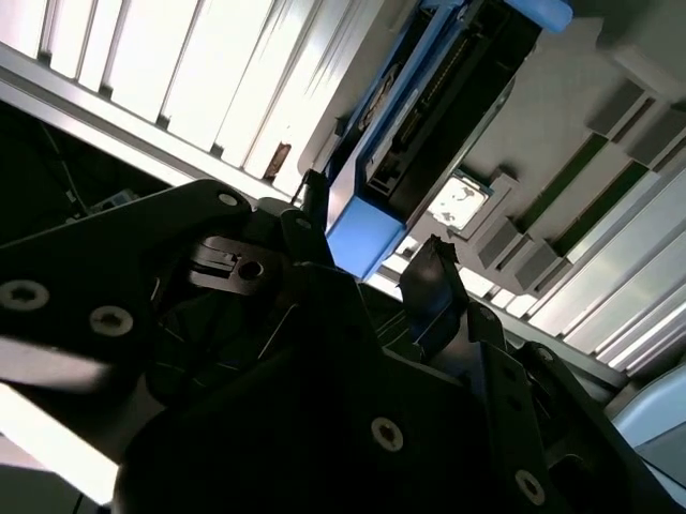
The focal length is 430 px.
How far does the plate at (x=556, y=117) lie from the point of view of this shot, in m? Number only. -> 0.268
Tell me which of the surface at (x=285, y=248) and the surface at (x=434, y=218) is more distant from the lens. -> surface at (x=434, y=218)
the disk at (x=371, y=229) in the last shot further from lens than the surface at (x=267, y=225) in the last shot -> Yes
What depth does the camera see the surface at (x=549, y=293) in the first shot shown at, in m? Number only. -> 0.344
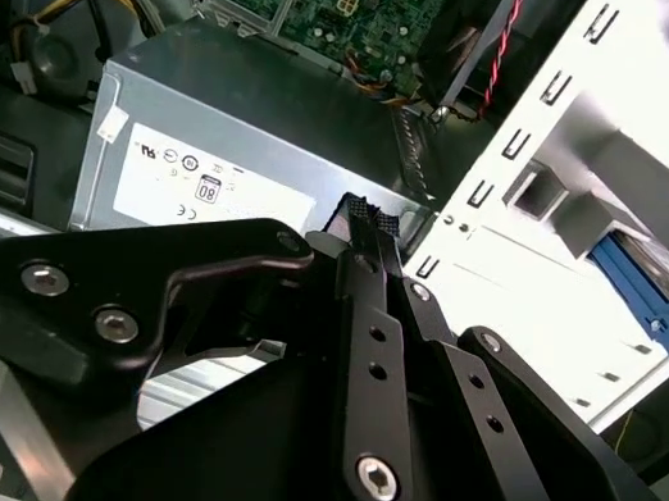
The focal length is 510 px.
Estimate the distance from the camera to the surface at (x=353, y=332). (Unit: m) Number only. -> 0.090
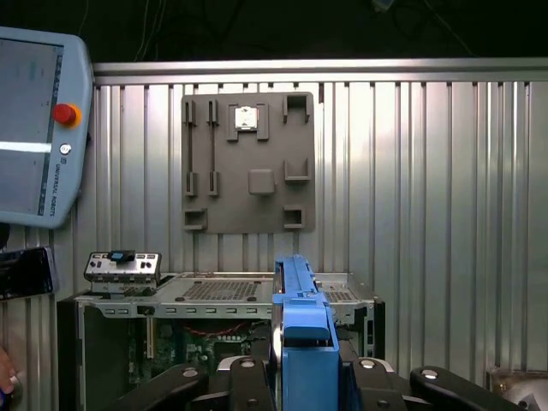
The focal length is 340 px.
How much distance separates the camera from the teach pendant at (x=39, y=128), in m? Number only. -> 0.511
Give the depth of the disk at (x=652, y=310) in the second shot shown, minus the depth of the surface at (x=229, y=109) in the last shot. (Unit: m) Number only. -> -0.231
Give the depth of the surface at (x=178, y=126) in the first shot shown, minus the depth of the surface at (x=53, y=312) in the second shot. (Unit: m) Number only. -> 0.220
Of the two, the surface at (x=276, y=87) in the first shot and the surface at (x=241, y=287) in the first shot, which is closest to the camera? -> surface at (x=241, y=287) in the first shot
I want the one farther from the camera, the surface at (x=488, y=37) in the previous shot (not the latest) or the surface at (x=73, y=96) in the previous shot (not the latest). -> surface at (x=73, y=96) in the previous shot (not the latest)
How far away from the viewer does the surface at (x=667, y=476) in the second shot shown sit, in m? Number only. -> 1.802
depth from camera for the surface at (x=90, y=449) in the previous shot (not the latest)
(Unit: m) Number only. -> 0.064
